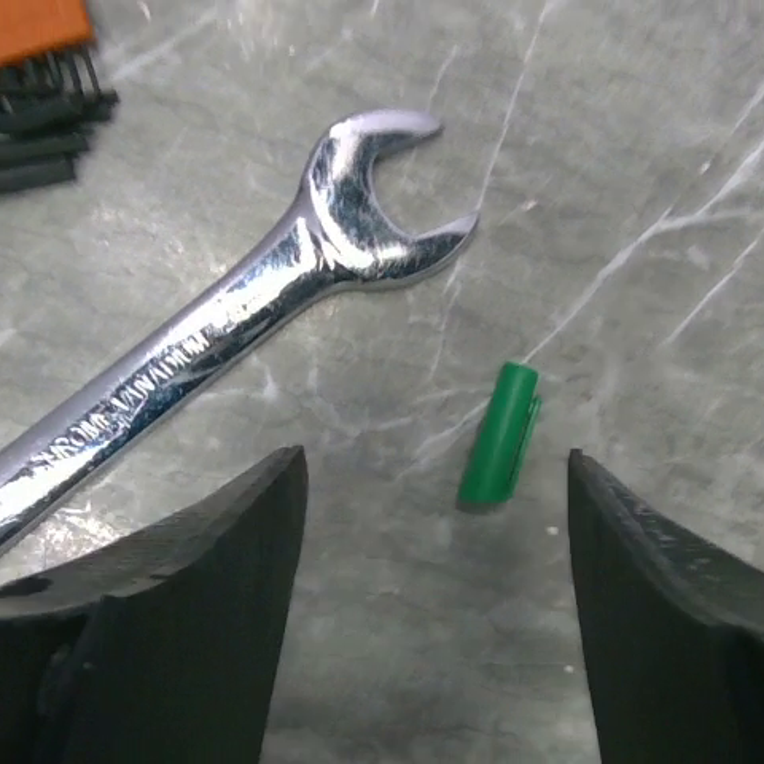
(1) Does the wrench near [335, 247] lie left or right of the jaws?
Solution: From what I can see, left.
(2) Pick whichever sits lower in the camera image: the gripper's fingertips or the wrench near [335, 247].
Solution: The gripper's fingertips are lower in the camera image.
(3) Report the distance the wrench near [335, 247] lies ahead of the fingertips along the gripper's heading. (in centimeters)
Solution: I'd say 6.5 centimeters.
